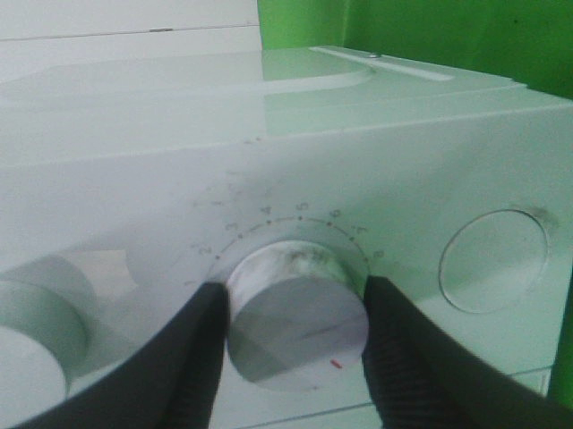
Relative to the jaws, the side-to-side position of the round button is 62 millimetres right.
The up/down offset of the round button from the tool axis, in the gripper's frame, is 7 millimetres up.
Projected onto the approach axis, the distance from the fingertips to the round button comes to 17 millimetres.
